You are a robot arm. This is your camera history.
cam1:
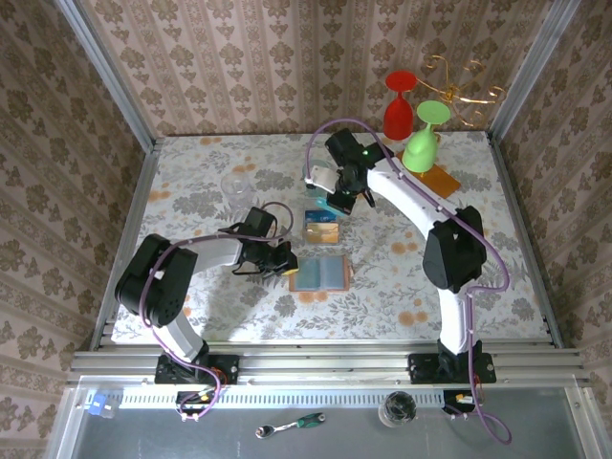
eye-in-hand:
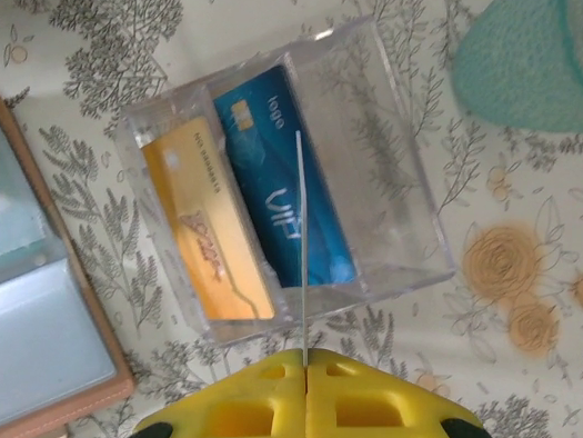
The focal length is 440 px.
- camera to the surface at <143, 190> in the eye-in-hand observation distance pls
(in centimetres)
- ~21.3 cm.
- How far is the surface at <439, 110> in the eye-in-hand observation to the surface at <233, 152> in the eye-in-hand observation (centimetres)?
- ~11.1 cm.
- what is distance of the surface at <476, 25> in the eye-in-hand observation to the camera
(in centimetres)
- ~18.8 cm.
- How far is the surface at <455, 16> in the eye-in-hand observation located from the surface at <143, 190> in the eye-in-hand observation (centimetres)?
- ~18.0 cm.
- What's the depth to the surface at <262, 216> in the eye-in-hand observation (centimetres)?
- ~18.5 cm.
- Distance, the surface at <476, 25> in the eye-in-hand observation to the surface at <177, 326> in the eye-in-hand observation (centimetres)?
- ~20.2 cm.
